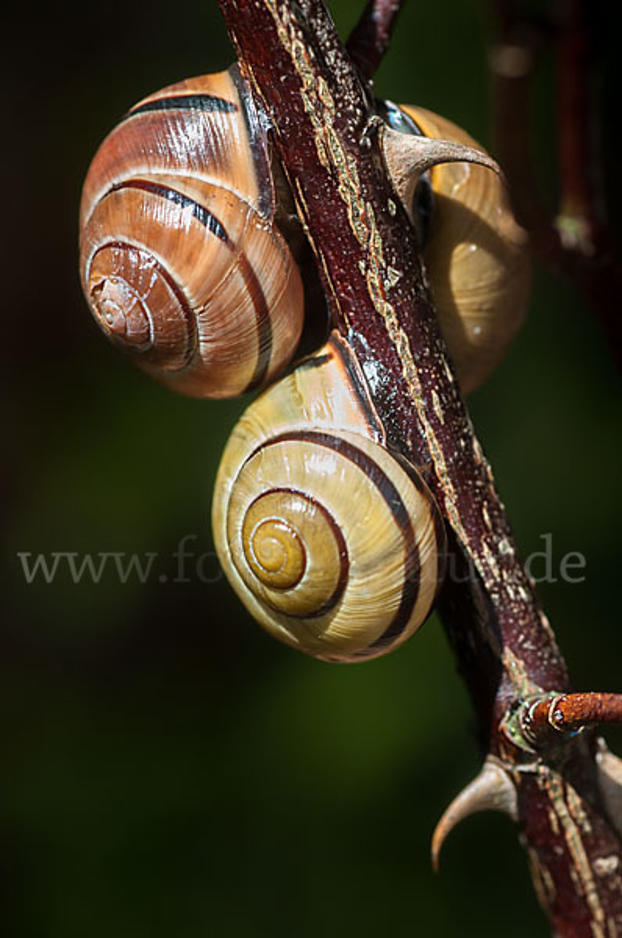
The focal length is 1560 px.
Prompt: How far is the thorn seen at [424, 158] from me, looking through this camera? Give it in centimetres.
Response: 10.4

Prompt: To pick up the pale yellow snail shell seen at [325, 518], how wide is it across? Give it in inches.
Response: 0.6

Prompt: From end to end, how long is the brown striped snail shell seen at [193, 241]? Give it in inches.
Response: 0.8

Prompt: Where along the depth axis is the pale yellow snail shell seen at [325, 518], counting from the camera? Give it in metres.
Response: 0.107

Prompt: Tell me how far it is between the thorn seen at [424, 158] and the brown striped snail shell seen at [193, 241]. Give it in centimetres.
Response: 1.7

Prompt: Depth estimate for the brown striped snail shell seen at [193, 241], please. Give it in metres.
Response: 0.107

